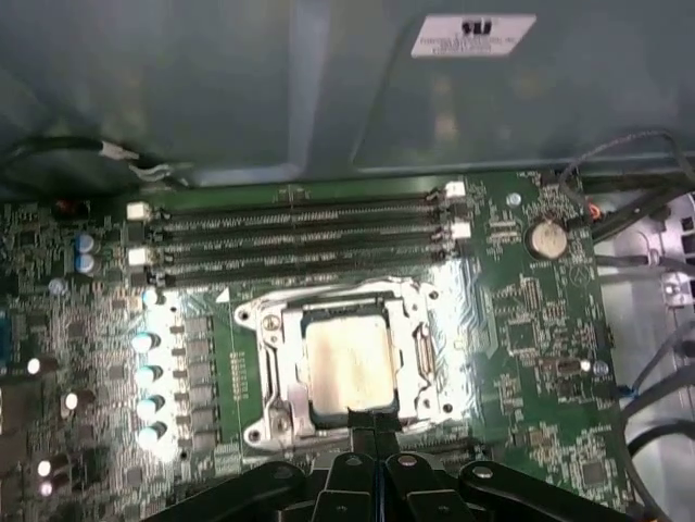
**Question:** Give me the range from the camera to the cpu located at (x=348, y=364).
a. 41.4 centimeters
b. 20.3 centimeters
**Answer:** b.

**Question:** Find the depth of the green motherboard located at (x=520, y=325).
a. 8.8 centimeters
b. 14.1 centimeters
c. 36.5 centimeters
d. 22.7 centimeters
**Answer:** d.

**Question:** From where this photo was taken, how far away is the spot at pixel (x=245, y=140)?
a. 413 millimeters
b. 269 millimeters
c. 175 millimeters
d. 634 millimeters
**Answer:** c.

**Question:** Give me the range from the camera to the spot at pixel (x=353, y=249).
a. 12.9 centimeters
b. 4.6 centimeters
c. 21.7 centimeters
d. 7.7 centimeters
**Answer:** c.

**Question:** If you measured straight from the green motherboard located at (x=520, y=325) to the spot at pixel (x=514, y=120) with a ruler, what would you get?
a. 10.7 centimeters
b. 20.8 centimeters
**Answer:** a.

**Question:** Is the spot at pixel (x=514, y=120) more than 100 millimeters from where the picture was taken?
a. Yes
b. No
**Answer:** a.

